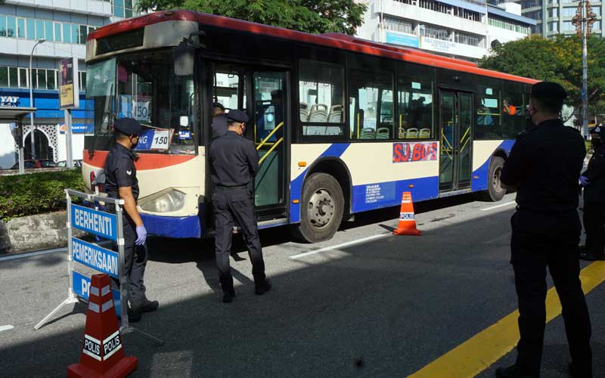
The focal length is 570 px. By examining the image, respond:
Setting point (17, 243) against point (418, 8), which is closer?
point (17, 243)

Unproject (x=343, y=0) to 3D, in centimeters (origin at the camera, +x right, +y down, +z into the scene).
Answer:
(141, -648, 1952)

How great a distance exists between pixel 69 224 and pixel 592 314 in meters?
4.79

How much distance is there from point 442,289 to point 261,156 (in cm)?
306

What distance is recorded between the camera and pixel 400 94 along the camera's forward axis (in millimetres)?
10109

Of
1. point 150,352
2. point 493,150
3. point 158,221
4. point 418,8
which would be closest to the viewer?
point 150,352

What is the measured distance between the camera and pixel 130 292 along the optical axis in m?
5.27

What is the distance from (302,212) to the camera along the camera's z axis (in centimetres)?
831

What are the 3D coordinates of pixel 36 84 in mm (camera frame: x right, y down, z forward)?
(-18762, -7393, 40125)

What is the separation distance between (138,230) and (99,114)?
317 centimetres

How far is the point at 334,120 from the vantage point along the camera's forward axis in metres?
8.75

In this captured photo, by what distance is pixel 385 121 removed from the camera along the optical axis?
980 cm

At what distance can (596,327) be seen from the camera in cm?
472

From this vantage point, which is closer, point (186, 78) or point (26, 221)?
point (186, 78)

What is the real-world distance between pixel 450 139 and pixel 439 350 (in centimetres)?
798

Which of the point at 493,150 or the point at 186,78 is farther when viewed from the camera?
the point at 493,150

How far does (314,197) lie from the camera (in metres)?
8.51

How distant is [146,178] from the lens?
6918 mm

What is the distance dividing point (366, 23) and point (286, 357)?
182 ft

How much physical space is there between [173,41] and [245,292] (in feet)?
10.1

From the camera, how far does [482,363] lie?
4.03m

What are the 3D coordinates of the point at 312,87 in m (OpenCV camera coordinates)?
(0.15, -1.50, 8.38)

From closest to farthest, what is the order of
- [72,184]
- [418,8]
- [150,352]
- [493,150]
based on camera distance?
[150,352]
[72,184]
[493,150]
[418,8]
